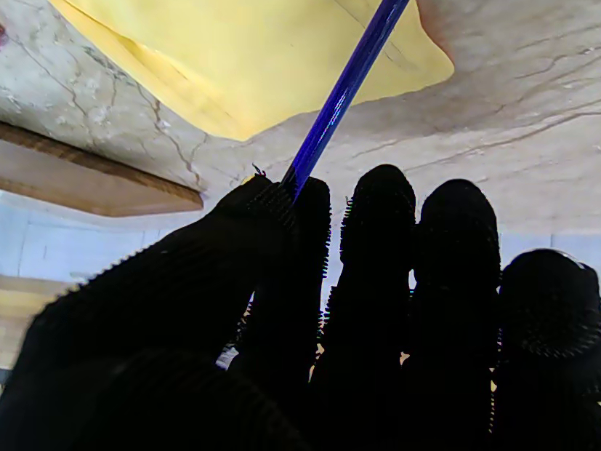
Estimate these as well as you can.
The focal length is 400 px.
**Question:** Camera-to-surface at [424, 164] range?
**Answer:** Looks like 26.1 centimeters.

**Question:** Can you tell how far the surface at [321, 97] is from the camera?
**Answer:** Around 20.2 centimeters.

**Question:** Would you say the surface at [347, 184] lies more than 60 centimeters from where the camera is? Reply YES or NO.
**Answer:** NO.

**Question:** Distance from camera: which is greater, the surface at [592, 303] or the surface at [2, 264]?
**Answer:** My answer is the surface at [2, 264].

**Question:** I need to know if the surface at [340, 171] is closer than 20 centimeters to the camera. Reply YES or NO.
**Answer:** NO.

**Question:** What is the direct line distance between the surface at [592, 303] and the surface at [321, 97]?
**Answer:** It comes to 15.5 centimeters.

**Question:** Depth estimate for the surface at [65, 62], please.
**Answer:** The depth is 22.2 centimeters.

